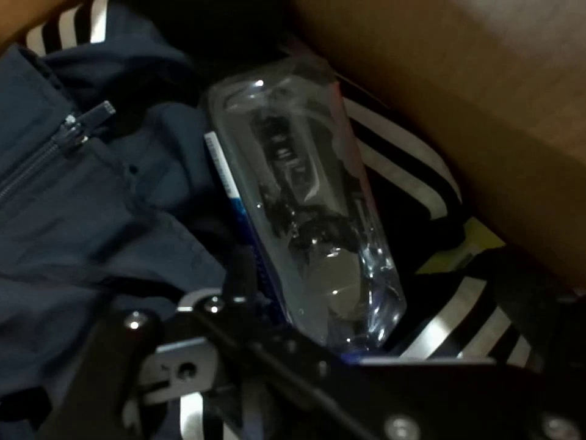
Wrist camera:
(1) For the surface at (348, 379) and the surface at (245, 329), whose distance to the camera is larger? Answer in a sentence.
Solution: The surface at (245, 329) is the farther one.
(2) what depth is the surface at (107, 335) at
Tell me briefly.
Solution: 10.3 cm, roughly.
(3) Determine whether the surface at (105, 346) or the surface at (165, 224) is closer to the camera. Answer in a sentence.
Solution: The surface at (105, 346) sits closer.
(4) Estimate how far from the lens the surface at (466, 343) is. Tell me briefly.
Solution: Maybe 20.0 cm.
(5) What's the depth to the surface at (91, 28)? Answer in a sentence.
Solution: Its depth is about 23.0 cm.
(6) Estimate how far the surface at (105, 346) lies from the surface at (107, 335) in the physical scene. Tell me briefly.
Solution: roughly 0.4 cm
